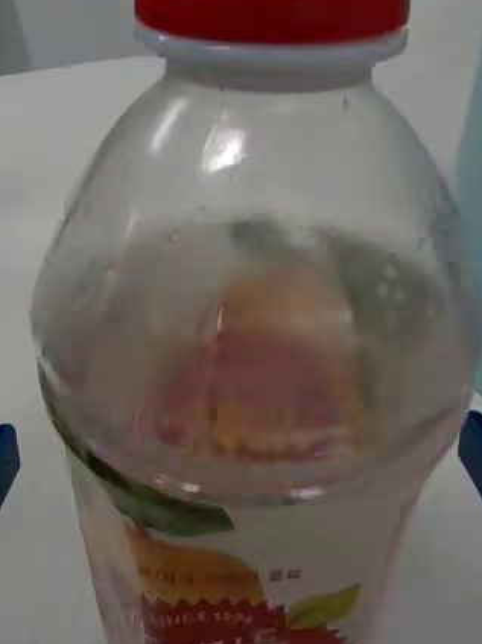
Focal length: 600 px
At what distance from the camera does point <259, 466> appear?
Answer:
76 millimeters.
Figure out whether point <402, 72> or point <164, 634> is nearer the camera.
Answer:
Point <164, 634>.
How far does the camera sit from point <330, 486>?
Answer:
79 millimeters.
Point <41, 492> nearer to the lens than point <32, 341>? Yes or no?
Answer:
Yes.
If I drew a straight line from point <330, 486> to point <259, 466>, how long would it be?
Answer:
10 millimeters.
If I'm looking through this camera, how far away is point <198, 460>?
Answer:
76 millimeters.
